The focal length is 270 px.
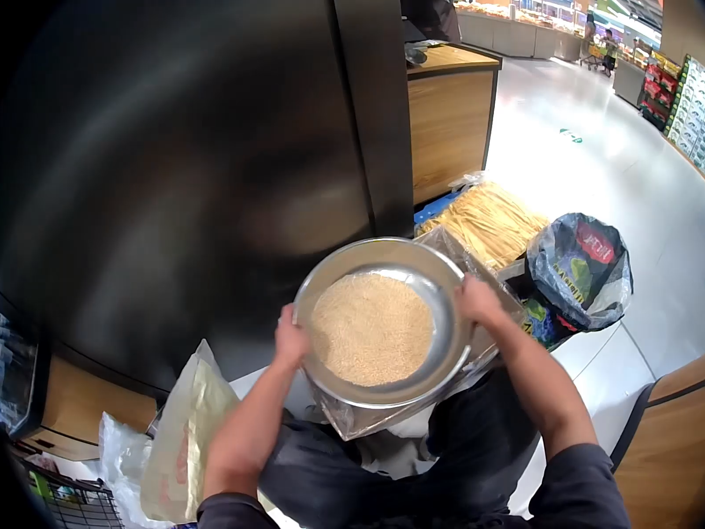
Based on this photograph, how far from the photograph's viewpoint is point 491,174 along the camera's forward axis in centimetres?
105.1

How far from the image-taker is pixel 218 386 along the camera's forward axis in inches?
17.56

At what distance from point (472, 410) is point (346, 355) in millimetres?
290

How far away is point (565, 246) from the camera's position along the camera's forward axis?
0.51m

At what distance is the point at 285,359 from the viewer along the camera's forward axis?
1.406 feet

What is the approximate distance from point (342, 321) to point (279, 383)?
0.24 meters

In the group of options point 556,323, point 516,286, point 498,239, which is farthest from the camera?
point 498,239

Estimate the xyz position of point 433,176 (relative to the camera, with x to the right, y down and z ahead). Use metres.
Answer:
(0.330, -0.366, 1.042)

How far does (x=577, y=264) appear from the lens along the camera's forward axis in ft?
1.70

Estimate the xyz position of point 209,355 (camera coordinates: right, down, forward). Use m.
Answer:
(-0.279, 0.173, 0.446)

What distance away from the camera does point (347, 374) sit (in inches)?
21.51

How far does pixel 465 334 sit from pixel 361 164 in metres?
0.39

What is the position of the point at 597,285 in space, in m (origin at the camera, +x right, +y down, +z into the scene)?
(0.610, 0.053, 0.466)

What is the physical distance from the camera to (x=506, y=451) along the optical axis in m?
0.31

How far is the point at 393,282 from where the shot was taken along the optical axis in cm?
64.8

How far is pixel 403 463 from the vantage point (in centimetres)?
69.5

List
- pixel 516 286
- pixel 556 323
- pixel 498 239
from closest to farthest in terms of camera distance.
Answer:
pixel 556 323
pixel 516 286
pixel 498 239

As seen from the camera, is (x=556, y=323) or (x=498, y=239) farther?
(x=498, y=239)

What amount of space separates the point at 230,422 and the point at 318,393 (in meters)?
0.27

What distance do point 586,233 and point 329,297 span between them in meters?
0.64

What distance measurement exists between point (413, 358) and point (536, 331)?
307mm

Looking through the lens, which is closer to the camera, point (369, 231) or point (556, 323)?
point (556, 323)
